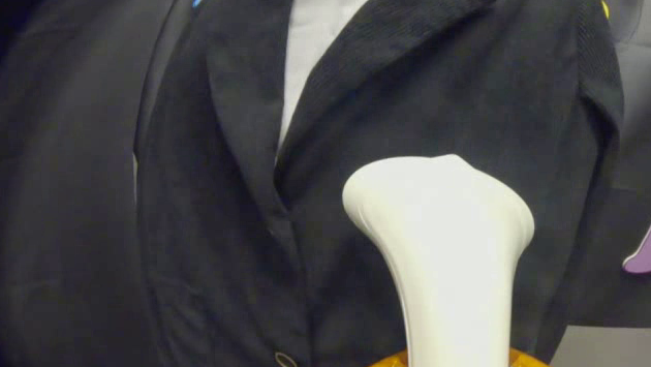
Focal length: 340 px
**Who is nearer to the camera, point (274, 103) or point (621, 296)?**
point (274, 103)

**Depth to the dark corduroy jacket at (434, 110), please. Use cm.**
roughly 20.8 centimetres

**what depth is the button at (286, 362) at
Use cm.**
roughly 24.1 centimetres

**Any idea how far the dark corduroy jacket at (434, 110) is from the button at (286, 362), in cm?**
roughly 24.4 centimetres

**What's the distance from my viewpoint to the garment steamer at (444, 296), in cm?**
roughly 10.1 centimetres

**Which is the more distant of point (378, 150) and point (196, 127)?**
point (196, 127)

